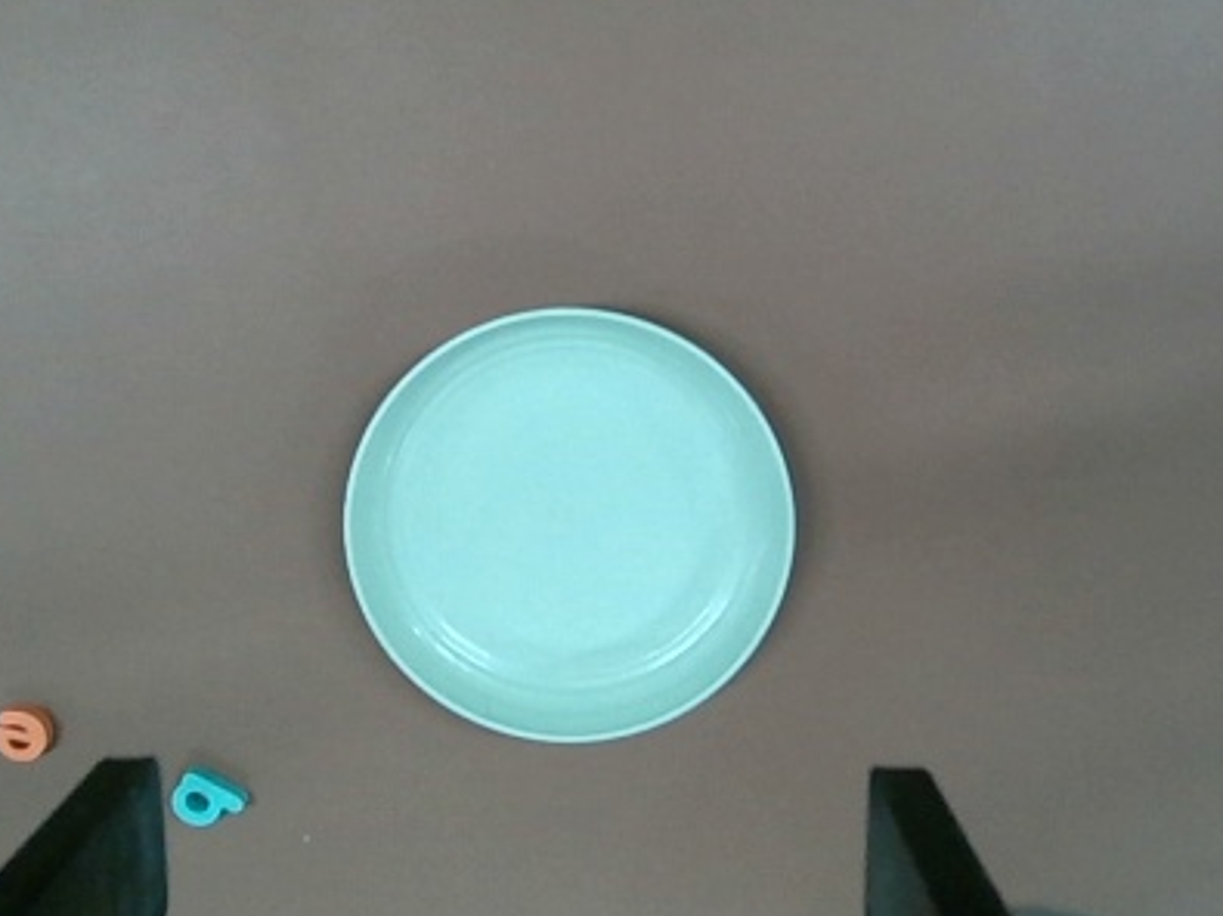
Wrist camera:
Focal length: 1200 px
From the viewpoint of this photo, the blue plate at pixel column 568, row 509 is 55 centimetres away.
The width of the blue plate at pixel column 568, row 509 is 20 centimetres.
